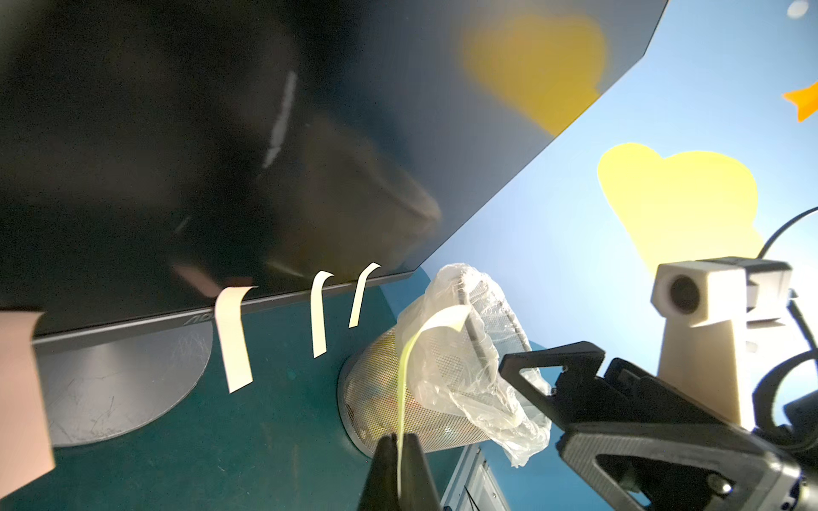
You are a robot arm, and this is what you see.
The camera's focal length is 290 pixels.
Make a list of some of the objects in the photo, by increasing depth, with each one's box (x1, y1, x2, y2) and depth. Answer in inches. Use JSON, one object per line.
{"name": "black computer monitor", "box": [0, 0, 665, 349], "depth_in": 3.5}
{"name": "mesh trash bin", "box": [337, 265, 550, 465], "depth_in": 13.0}
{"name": "clear plastic bag", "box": [395, 264, 551, 466], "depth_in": 13.2}

